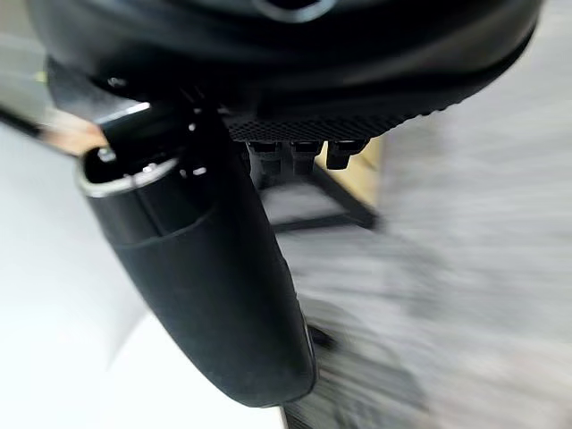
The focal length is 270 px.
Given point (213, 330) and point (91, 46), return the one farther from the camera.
point (213, 330)

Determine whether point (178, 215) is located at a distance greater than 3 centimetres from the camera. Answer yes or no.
Yes.

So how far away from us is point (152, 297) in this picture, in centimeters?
6.2

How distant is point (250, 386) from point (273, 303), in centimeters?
2.9

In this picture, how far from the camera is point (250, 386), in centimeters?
7.8

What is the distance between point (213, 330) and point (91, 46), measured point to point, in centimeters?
6.2

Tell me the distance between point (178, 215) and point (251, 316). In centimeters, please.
3.1

